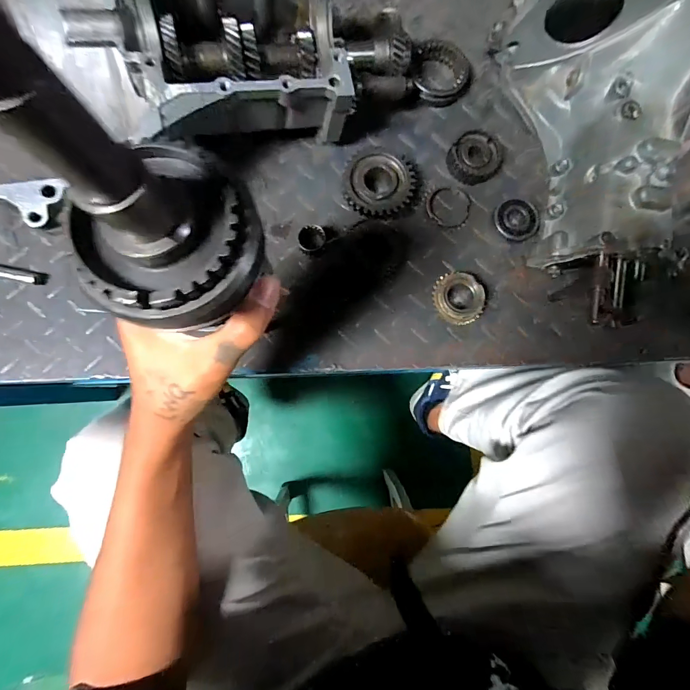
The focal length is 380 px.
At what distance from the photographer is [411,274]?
0.42 meters

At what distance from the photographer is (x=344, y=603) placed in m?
0.49

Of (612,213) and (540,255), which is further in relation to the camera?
(540,255)

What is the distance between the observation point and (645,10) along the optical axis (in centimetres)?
33.7

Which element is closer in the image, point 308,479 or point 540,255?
point 540,255

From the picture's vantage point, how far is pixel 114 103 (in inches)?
16.26

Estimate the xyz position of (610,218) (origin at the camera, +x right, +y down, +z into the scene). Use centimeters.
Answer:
(25.5, -12.1, 36.2)

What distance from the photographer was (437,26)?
0.46 metres

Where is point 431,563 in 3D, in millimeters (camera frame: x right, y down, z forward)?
(111, 280, 483)

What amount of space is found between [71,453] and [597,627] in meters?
0.55

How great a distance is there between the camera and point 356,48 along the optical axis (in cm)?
38.9

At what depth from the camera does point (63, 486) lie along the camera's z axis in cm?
33.6

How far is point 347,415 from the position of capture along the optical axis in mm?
1062

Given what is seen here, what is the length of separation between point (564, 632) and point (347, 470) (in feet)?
2.26

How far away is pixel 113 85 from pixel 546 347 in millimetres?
547

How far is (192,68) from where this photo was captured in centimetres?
35.0

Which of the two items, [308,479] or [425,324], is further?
[308,479]

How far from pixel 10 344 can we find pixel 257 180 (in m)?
0.30

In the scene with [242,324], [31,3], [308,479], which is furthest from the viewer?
[308,479]

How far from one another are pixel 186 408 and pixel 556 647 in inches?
18.28

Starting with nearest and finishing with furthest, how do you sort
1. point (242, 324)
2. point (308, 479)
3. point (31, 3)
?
point (242, 324), point (31, 3), point (308, 479)

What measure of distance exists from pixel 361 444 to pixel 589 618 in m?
0.69

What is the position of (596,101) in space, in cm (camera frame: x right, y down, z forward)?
(25.7, -24.9, 38.5)
